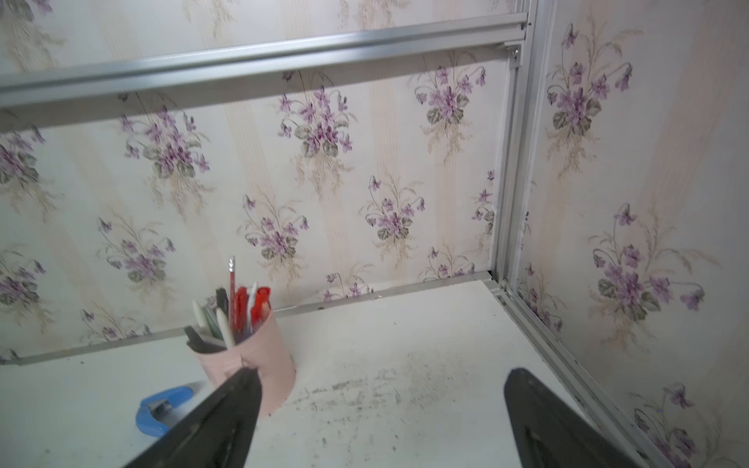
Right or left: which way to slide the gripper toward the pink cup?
left
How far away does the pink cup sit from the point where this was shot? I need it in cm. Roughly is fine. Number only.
32
